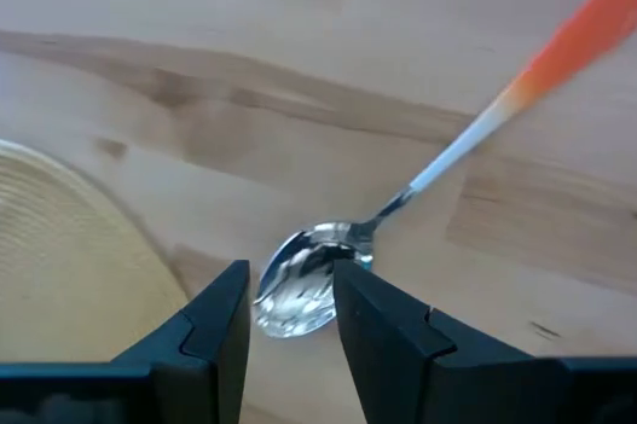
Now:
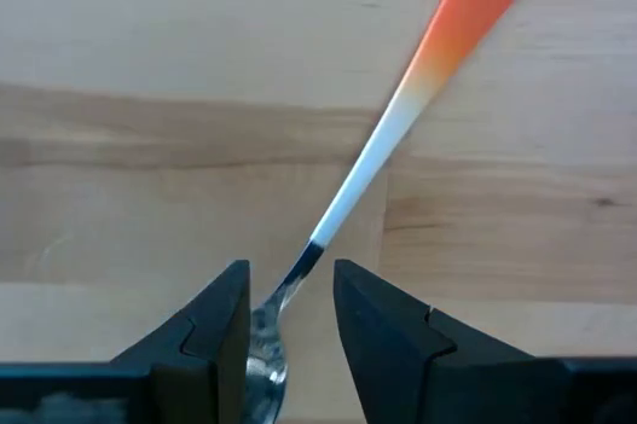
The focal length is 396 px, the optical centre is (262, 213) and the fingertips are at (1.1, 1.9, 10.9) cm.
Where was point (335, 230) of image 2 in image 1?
[425, 185]
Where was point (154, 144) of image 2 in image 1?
[327, 109]
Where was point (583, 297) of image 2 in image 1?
[608, 284]
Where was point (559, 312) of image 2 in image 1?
[585, 291]
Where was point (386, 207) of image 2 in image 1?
[466, 180]
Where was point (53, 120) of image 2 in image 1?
[275, 84]
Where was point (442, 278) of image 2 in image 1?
[495, 241]
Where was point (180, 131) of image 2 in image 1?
[345, 104]
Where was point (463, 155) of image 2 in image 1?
[533, 158]
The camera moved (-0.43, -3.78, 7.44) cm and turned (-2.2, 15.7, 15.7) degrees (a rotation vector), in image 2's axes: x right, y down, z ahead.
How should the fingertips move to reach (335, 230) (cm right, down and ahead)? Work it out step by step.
Match in image 1: (425, 185)
Lens distortion: small
Without the rotation = (425, 185) rotated by (2.2, -15.7, -15.7) degrees = (296, 146)
Parallax in y = 146 − 230 = -84 px
Pixels from centre = 146 − 213 = -67 px
Depth = (focal length × move down − pixels from centre × move ahead) ÷ parallax = (396 × (-3.78) − (-67) × 7.44) ÷ (-84) = (-1496.88 − (-498.48)) ÷ (-84) = -998.4 ÷ (-84) = 11.9 cm
Right of the camera = (x − centre x) × depth ÷ focal length = (335 − 262) × 11.9 ÷ 396 = 2.2 cm
Down from the camera = (y − centre y) × depth ÷ focal length = (230 − 213) × 11.9 ÷ 396 = 0.5 cm
Offset = (right, down, depth) − fingertips = (2.2, 0.5, 11.9) − (1.1, 1.9, 10.9) = (1.1, -1.4, 1.0) cm
Between the fingers? maybe
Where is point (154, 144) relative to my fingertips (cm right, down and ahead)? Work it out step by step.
Match in image 1: (327, 109)
Lens distortion: small
Without the rotation = (327, 109) rotated by (2.2, -15.7, -15.7) degrees = (186, 93)
Parallax in y = 93 − 144 = -51 px
Pixels from centre = 93 − 213 = -120 px
Depth = (focal length × move down − pixels from centre × move ahead) ÷ parallax = (396 × (-3.78) − (-120) × 7.44) ÷ (-51) = (-1496.88 − (-892.8)) ÷ (-51) = -604.08 ÷ (-51) = 11.8 cm
Right of the camera = (x − centre x) × depth ÷ focal length = (154 − 262) × 11.8 ÷ 396 = -3.2 cm
Down from the camera = (y − centre y) × depth ÷ focal length = (144 − 213) × 11.8 ÷ 396 = -2.1 cm
Offset = (right, down, depth) − fingertips = (-3.2, -2.1, 11.8) − (1.1, 1.9, 10.9) = (-4.3, -4.0, 0.9) cm
Between the fingers? no
